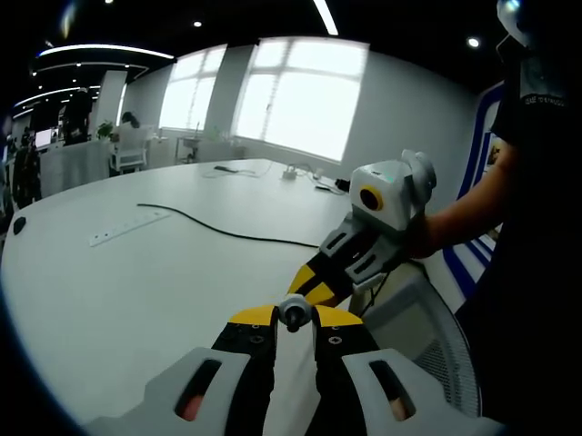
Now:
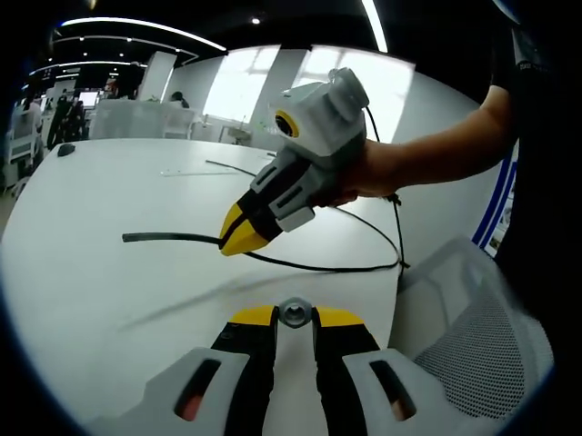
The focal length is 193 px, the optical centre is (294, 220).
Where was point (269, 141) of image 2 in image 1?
[219, 149]
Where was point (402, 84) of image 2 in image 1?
[356, 65]
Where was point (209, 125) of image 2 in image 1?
[164, 140]
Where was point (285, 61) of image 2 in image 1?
[233, 59]
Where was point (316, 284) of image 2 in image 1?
hidden
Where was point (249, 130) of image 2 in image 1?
[204, 137]
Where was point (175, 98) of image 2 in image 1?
[126, 119]
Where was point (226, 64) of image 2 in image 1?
[176, 71]
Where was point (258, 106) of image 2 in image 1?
[211, 110]
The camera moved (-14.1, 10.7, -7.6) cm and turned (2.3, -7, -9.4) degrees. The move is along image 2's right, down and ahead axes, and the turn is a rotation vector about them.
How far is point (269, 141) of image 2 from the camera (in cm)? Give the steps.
Same point in image 1: (219, 149)
Lens distortion: too large to triangulate
Estimated depth ≈ 181.4 cm
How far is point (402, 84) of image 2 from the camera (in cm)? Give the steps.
Same point in image 1: (356, 65)
Lens distortion: too large to triangulate
Estimated depth ≈ 185.0 cm
